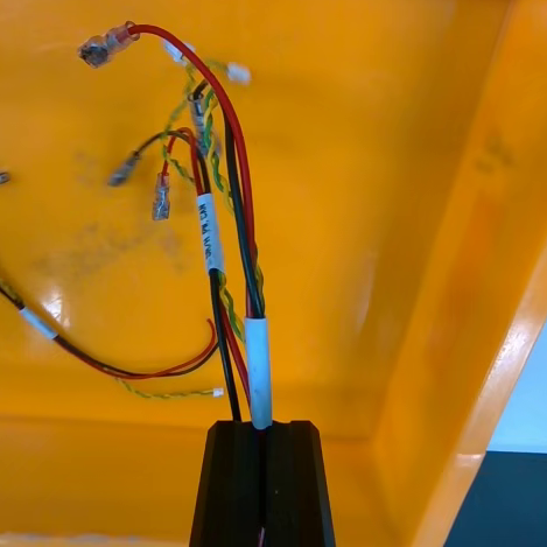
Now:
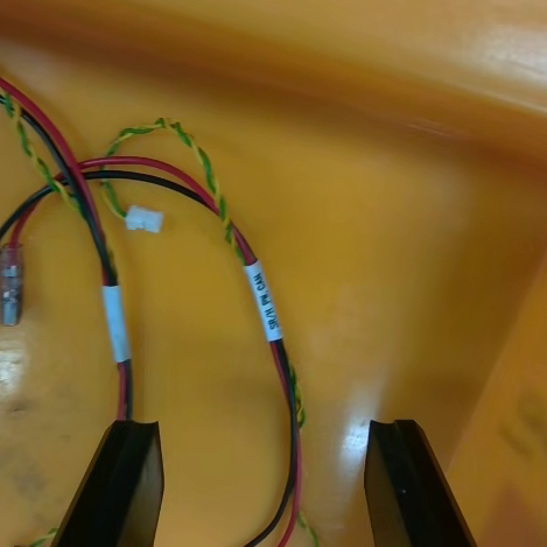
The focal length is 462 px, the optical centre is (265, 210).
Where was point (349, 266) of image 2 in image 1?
[366, 64]
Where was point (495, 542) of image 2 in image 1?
[474, 231]
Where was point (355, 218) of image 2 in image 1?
[367, 29]
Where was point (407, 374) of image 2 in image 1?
[412, 140]
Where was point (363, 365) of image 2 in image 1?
[381, 136]
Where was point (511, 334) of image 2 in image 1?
[480, 102]
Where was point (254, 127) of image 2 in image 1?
out of view
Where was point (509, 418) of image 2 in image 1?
[481, 155]
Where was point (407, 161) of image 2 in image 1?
out of view
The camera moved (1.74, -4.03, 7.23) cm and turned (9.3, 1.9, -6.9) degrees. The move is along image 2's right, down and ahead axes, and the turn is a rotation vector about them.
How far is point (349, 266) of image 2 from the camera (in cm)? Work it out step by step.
Same point in image 1: (366, 64)
Lens distortion: small
Corrected for the turn = (366, 64) rotated by (-9.3, -1.9, 6.9) degrees = (359, 155)
Shift in y = 155 − 266 = -111 px
Pixels from centre = 155 − 210 = -55 px
Depth = (focal length × move down − pixels from centre × move ahead) / shift = (462 × (-4.03) − (-55) × 7.23) / (-111) = (-1861.86 − (-397.65)) / (-111) = -1464.21 / (-111) = 13.2 cm
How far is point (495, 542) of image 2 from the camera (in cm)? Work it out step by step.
Same point in image 1: (474, 231)
Lens distortion: too large to triangulate
Estimated depth ≈ 12.7 cm
